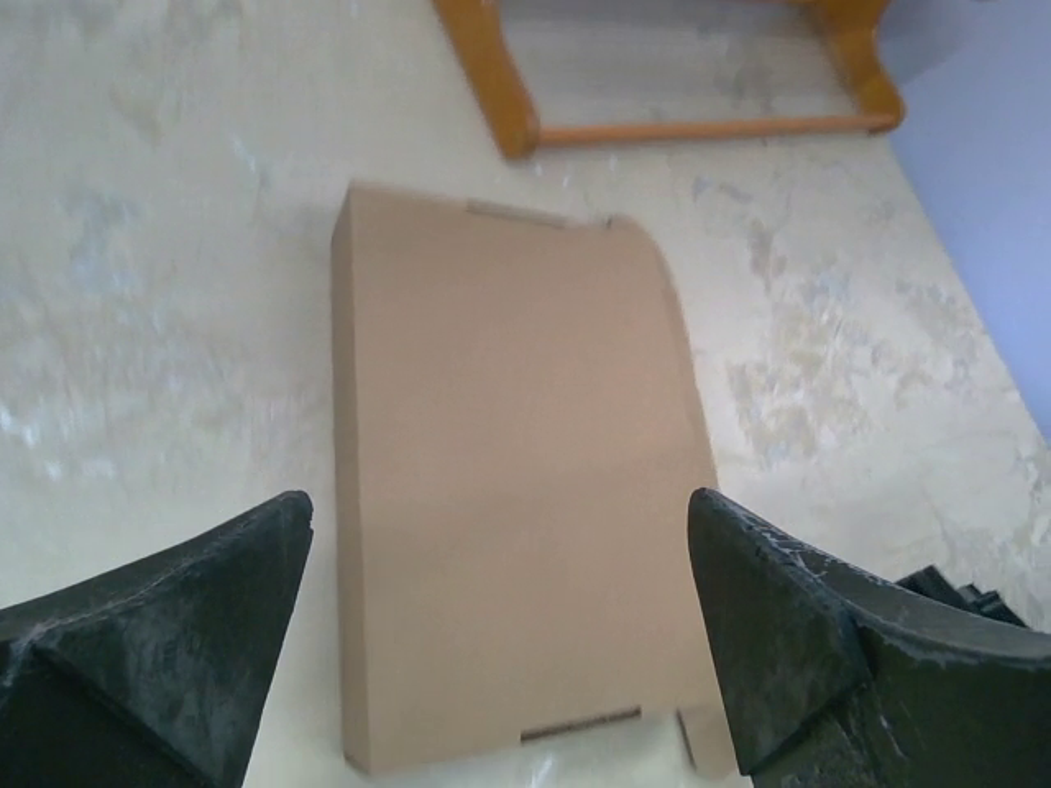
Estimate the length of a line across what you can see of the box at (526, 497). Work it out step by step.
True size: about 25.6 cm
Endpoints: (518, 213), (533, 739)
Size in pixels = sqrt((533 - 518)^2 + (739 - 213)^2) = 526 px
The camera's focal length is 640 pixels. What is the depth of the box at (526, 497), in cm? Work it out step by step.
Distance = focal length * true size / size in pixels = 640 * 25.6 / 526 = 31.1 cm
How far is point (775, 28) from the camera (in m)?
0.68
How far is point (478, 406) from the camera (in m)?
0.30
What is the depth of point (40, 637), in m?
0.07
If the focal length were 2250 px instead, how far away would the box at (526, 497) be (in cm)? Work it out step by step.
Distance = focal length * true size / size in pixels = 2250 * 25.6 / 526 = 109.5 cm
